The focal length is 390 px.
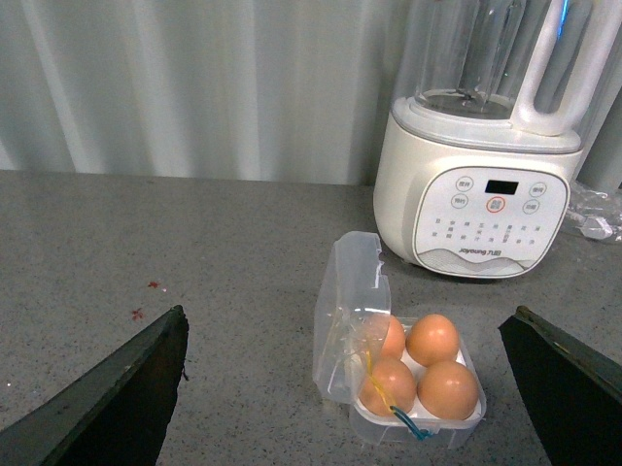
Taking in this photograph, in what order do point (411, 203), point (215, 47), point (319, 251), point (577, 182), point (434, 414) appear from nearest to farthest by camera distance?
point (434, 414), point (411, 203), point (319, 251), point (215, 47), point (577, 182)

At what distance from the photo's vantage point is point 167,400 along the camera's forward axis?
8.8cm

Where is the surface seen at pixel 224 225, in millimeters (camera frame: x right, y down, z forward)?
(-123, -19, 554)

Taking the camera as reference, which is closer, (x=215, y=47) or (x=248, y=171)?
(x=215, y=47)

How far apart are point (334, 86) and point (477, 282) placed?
1.177ft

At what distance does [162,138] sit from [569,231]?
2.183 feet

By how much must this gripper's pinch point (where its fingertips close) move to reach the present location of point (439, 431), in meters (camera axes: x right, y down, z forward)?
(0.084, 0.117, 0.175)

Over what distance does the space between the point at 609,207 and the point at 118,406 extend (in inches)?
28.78

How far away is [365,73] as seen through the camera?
0.586 meters

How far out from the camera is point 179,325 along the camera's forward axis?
9.4 centimetres

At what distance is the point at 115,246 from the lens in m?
0.497

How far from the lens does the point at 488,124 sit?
0.402 m

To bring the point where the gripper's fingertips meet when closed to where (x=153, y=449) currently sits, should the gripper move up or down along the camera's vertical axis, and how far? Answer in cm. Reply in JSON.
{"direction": "down", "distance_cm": 2.4}

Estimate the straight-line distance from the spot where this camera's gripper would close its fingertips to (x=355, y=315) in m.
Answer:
0.127

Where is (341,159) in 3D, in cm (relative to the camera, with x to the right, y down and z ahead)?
(5.3, -13.5, 66.1)

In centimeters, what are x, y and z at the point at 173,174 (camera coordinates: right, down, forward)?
(-24.2, -11.5, 68.5)

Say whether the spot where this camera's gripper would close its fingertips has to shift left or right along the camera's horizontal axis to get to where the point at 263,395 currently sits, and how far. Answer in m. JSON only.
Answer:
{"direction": "left", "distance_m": 0.047}

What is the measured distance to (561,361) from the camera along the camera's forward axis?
80mm

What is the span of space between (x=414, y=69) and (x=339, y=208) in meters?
0.233

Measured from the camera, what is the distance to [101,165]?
0.686 m

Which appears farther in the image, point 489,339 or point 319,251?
point 319,251

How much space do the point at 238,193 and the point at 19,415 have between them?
424 mm

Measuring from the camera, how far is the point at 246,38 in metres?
0.550

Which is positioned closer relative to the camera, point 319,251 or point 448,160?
point 448,160

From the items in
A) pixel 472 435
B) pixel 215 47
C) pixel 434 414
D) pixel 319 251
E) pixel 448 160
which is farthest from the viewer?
pixel 215 47

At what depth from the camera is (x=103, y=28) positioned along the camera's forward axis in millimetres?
571

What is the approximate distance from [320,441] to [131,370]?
0.840 feet
